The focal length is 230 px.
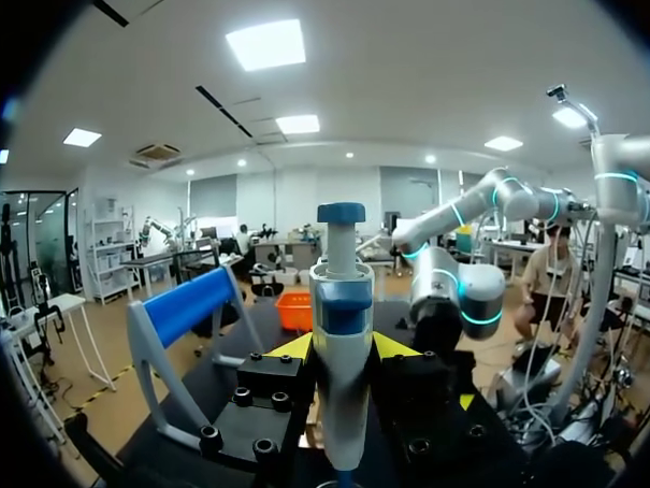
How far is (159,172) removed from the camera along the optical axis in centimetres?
397.5

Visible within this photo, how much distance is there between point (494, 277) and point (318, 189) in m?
5.340

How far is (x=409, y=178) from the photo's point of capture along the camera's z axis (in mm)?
5437

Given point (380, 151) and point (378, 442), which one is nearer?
point (378, 442)

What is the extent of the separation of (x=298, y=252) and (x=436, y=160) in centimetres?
370.5

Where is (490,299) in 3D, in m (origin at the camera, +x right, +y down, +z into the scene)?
(0.327, 0.109, 0.356)

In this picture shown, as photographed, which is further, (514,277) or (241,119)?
(514,277)

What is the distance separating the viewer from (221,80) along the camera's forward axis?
5.514ft

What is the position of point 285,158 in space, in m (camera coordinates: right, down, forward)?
(-0.879, -1.852, 4.667)

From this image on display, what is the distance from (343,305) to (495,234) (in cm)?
555.2

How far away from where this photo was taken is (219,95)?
195.8cm

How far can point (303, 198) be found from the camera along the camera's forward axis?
18.089 ft

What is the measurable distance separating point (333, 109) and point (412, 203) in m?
3.584

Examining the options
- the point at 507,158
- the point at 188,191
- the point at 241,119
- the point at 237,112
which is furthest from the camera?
the point at 188,191

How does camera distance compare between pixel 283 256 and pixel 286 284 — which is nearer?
pixel 286 284

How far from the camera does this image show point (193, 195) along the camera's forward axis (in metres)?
5.659

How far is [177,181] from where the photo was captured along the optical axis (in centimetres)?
526.8

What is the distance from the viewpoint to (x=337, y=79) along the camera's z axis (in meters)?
1.940

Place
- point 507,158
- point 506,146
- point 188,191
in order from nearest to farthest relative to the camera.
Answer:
point 506,146 → point 507,158 → point 188,191

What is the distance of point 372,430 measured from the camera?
0.997 feet

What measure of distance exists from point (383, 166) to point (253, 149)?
323.9 cm

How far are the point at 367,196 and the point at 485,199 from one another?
5016 millimetres

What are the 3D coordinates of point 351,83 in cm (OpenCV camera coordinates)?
(26.0, -175.2, 202.2)
